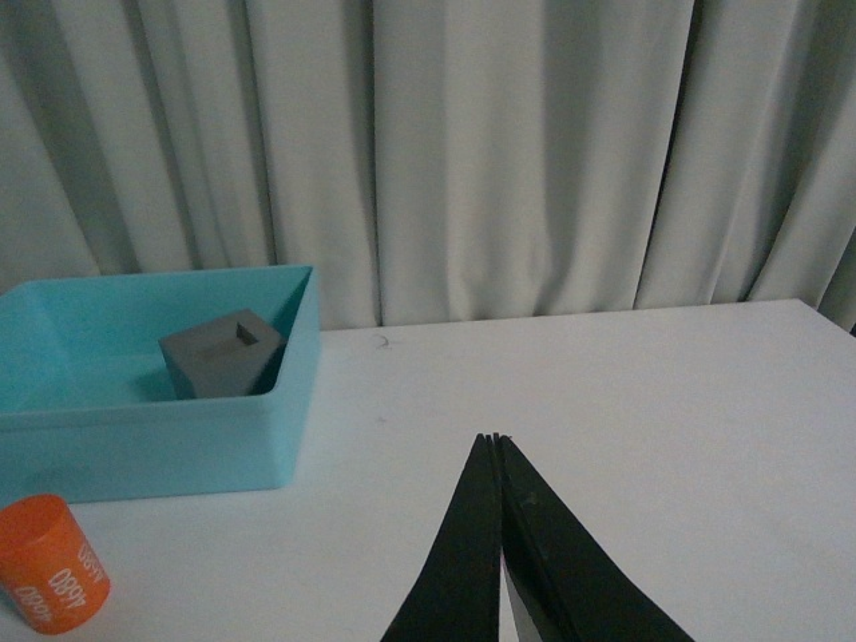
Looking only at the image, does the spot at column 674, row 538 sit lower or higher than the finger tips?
lower
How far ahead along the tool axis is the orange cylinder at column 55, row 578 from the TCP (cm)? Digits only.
12.1
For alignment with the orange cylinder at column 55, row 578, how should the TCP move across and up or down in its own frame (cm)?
left by 23.2, then down by 21.9
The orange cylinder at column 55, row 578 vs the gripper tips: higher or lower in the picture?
lower
